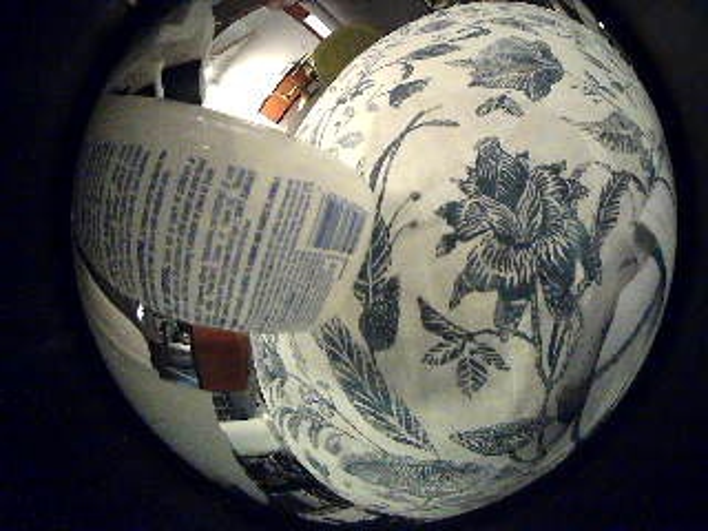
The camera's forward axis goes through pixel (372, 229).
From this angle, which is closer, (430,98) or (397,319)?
(397,319)

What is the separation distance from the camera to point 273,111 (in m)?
3.407

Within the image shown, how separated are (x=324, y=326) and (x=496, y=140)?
0.464ft

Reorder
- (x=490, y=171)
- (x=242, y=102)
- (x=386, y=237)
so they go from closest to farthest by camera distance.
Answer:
(x=490, y=171) < (x=386, y=237) < (x=242, y=102)

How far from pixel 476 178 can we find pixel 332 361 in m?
0.125

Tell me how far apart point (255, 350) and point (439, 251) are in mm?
220

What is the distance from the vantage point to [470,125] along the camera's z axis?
76 mm

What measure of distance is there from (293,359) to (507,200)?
16.9 centimetres

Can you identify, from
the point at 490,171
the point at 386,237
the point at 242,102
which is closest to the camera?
the point at 490,171

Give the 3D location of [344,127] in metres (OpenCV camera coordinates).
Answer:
(-0.029, -0.091, 0.147)

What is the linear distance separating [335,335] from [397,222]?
7.4cm

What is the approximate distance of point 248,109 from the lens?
3024mm

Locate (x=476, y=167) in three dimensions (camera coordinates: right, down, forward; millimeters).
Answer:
(48, -26, 69)

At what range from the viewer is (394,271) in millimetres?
78

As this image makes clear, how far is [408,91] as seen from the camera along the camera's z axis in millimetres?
113

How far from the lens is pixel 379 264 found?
0.084m

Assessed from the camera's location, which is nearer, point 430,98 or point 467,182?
point 467,182

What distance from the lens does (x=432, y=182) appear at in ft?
0.262

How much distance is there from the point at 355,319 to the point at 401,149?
10.2 centimetres

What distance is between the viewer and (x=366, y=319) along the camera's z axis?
0.077 meters

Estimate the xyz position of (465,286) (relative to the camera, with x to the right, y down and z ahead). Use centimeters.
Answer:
(3.6, 2.5, 5.8)

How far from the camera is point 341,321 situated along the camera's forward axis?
3.34 inches
